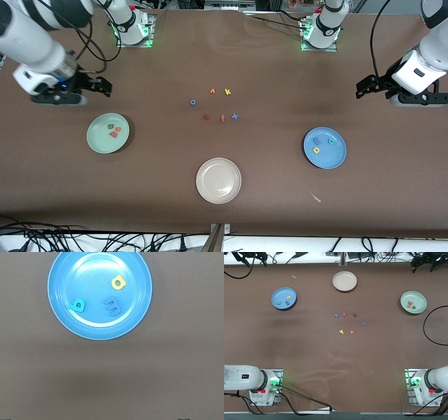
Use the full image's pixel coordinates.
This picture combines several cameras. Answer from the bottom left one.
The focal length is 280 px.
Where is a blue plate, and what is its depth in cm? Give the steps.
Location: (89, 259)
Edges: (47, 287), (152, 287)
Apparent size = 152 − 47 = 105 px
Physical size ≈ 19.9 cm
Depth = focal length × physical size ÷ apparent size = 280 × 19.9 ÷ 105 = 53.1 cm
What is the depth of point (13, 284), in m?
0.55
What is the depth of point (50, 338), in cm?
56.3
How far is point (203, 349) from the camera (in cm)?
57.4
